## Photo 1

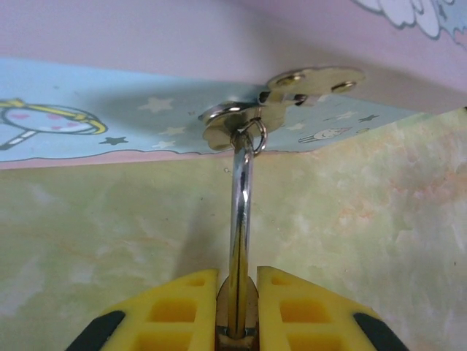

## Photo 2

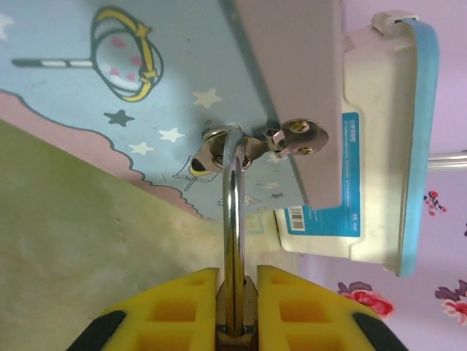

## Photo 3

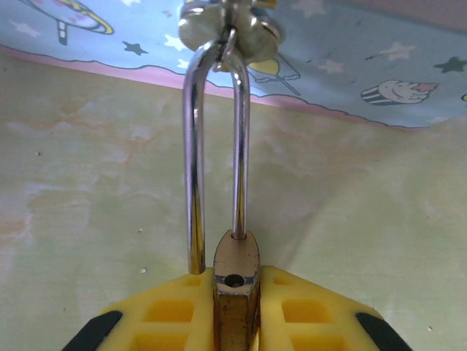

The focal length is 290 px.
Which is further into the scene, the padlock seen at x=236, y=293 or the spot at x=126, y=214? the spot at x=126, y=214
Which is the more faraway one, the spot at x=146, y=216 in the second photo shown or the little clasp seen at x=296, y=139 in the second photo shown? the spot at x=146, y=216 in the second photo shown
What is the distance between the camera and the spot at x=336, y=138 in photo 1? approx. 4.9 inches
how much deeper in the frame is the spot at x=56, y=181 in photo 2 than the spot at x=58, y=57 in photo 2 approx. 1.6 inches
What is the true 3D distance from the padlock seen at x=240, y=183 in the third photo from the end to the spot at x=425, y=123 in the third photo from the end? approx. 9.9 inches
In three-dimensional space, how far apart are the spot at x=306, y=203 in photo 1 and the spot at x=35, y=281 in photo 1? approx. 4.3 inches
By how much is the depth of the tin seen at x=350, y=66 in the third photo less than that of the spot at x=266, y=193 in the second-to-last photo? 1.9 inches
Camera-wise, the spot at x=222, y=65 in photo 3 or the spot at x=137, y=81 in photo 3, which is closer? the spot at x=222, y=65 in photo 3
